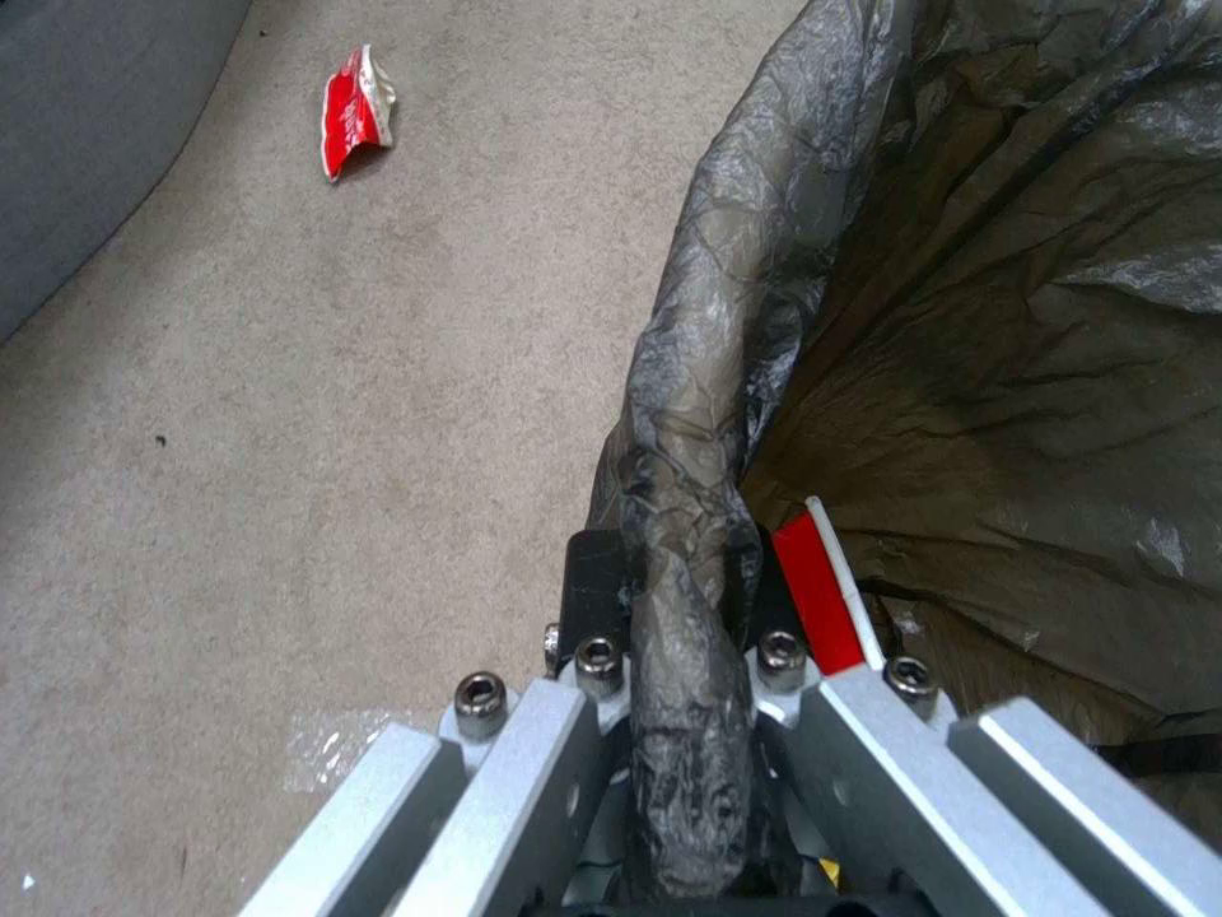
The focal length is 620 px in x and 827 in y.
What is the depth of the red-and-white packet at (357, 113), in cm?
74.0
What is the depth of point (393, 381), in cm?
59.2
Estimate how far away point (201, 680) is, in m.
0.460
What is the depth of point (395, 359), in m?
0.605
